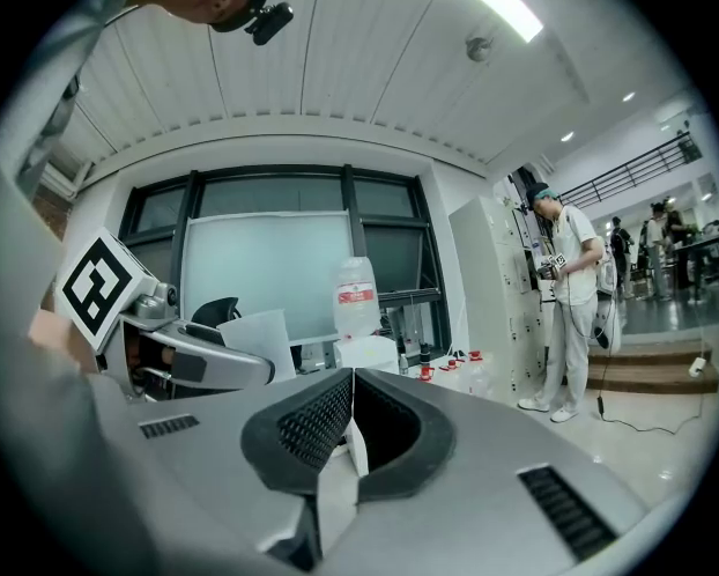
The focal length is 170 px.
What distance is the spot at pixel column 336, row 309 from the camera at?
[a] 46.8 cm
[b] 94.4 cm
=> [b]
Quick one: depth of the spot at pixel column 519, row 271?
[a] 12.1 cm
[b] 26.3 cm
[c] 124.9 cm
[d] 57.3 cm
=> [c]
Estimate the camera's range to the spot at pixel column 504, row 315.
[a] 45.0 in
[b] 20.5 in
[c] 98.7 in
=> [a]
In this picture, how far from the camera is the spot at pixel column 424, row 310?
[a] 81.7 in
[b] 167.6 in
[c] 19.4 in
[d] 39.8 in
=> [a]
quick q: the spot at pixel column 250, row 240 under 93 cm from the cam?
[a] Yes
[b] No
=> [b]
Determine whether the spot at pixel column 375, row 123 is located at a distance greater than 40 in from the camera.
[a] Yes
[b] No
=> [a]
